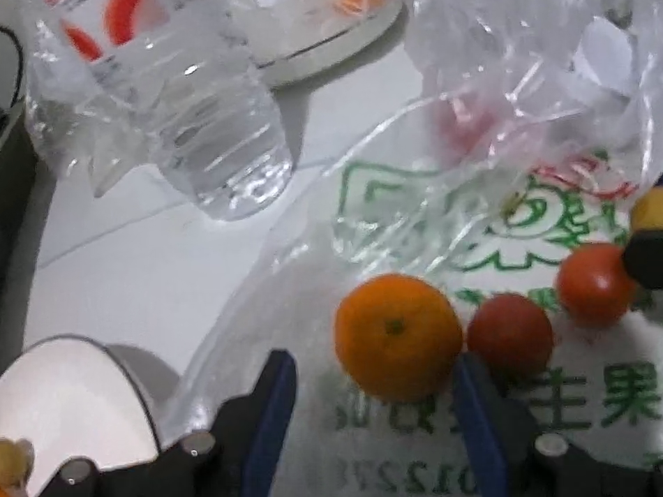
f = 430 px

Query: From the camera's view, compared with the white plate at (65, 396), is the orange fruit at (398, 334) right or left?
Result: right
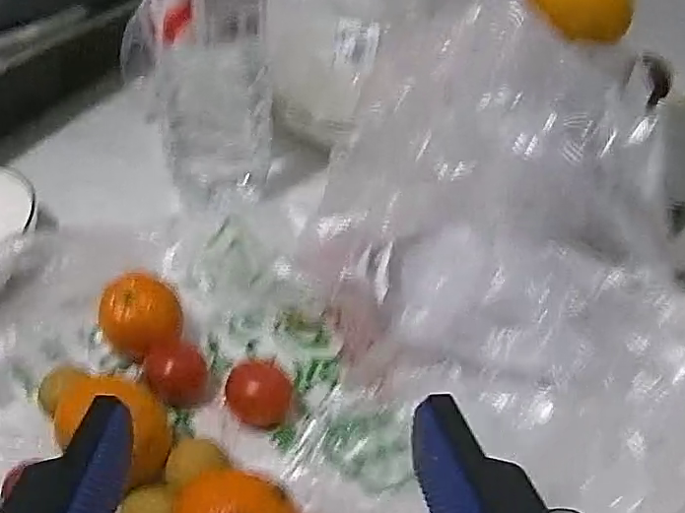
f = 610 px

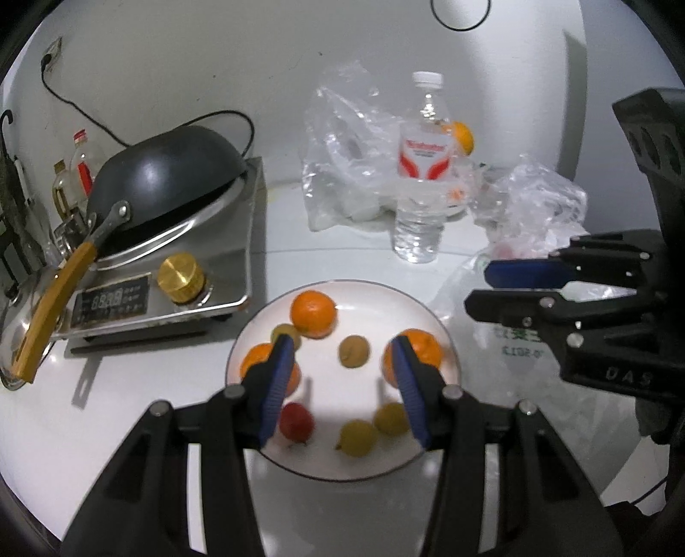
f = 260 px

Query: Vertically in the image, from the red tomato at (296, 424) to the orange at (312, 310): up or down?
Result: up
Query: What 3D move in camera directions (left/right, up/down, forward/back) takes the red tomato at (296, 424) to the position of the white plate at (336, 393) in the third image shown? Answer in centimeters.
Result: right by 2.6 cm, up by 0.5 cm, forward by 4.0 cm
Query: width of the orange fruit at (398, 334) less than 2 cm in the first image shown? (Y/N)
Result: N
